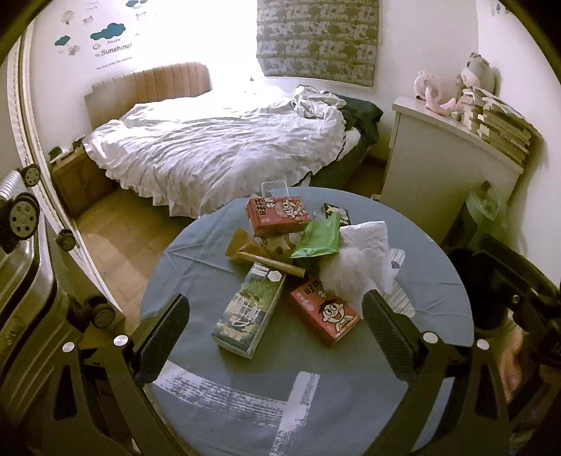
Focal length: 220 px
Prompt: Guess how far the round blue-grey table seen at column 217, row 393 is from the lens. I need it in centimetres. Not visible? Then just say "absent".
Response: Estimated at 19.7 cm.

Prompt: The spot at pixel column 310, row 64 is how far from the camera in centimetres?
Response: The spot at pixel column 310, row 64 sits about 155.0 cm away.

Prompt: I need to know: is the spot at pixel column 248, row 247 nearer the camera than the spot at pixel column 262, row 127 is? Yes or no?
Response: Yes

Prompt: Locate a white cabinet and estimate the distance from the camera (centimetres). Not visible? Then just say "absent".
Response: column 445, row 158, 57.5 cm

